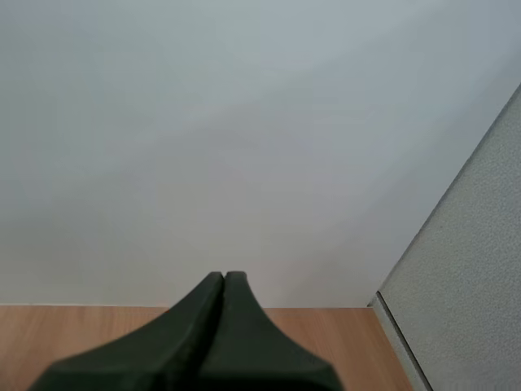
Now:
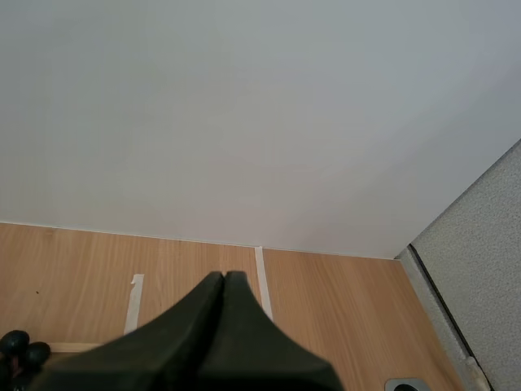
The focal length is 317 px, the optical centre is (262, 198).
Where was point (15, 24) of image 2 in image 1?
[65, 185]
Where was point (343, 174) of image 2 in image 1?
[303, 247]
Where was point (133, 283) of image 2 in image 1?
hidden
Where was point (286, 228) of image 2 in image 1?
[267, 290]
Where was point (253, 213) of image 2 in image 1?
hidden
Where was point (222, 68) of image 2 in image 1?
[198, 192]
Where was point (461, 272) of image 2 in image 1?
[414, 315]
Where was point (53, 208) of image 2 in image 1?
[83, 293]
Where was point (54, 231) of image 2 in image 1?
[84, 311]
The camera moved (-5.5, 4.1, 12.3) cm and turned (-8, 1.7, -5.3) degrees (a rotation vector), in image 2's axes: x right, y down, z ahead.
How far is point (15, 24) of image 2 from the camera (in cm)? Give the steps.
Match in image 1: (65, 185)
Lens distortion: small
With the camera's turn undone = (65, 185) rotated by (8, -1.7, 5.3) degrees = (52, 120)
Shift in y = 120 - 24 = 96 px
Pixels from centre = 120 - 198 = -78 px
Depth = (focal length * move down - pixels from centre * move ahead) / shift = (317 * 4.1 - (-78) * 12.3) / 96 = (1299.7 - (-959.4)) / 96 = 2259.1 / 96 = 23.5 cm
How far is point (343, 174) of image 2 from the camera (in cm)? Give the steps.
Match in image 1: (303, 247)
Lens distortion: small
With the camera's turn undone = (303, 247) rotated by (8, -1.7, 5.3) degrees = (290, 205)
Shift in x = 290 - 343 = -53 px
Pixels from centre = 290 - 262 = 28 px
Depth = (focal length * move right - pixels from centre * move ahead) / shift = (317 * (-5.5) - 28 * 12.3) / (-53) = (-1743.5 - 344.4) / (-53) = -2087.9 / (-53) = 39.4 cm
